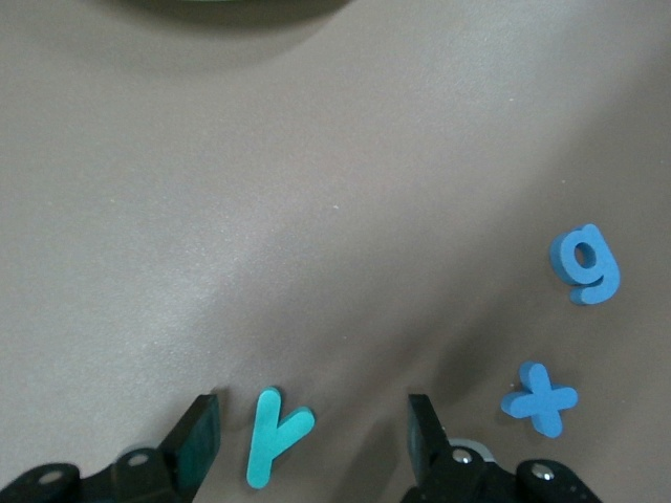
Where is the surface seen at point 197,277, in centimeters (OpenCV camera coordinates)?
(-5.6, 0.8, 16.1)

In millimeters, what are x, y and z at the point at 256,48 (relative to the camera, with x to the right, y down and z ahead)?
(-36, -91, 177)

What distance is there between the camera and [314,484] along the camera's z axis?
0.156 meters

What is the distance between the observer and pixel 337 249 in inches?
6.69

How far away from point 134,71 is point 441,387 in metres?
0.184

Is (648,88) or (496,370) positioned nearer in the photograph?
(496,370)

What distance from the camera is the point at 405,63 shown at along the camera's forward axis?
18.6cm

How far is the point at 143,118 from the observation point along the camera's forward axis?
0.167 meters

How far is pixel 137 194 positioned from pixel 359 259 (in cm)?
9.4

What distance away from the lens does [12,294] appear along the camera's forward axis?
152mm

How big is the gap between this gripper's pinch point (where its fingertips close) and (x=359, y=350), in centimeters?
3.0

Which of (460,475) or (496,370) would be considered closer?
(460,475)

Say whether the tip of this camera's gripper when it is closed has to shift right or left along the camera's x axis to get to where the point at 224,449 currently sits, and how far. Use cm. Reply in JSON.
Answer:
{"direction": "left", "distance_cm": 3.3}

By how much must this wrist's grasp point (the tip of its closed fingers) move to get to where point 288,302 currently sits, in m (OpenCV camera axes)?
(-0.010, -0.044, 0.000)

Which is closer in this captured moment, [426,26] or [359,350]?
[359,350]

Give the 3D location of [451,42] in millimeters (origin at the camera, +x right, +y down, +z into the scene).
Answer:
(53, -101, 190)

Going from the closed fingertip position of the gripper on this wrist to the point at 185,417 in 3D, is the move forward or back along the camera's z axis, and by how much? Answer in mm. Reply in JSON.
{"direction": "back", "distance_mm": 30}

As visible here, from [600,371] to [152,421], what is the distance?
188 millimetres

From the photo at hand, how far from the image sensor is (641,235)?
0.189m

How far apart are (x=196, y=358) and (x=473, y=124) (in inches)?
6.18

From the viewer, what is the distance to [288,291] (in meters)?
0.165

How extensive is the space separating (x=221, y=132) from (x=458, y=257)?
11.4 cm

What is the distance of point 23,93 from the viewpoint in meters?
0.163

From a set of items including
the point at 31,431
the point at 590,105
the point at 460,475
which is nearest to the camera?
the point at 460,475

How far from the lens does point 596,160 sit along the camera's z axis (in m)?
0.192

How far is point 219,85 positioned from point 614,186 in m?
0.187

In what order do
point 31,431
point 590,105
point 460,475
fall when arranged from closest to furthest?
point 460,475, point 31,431, point 590,105
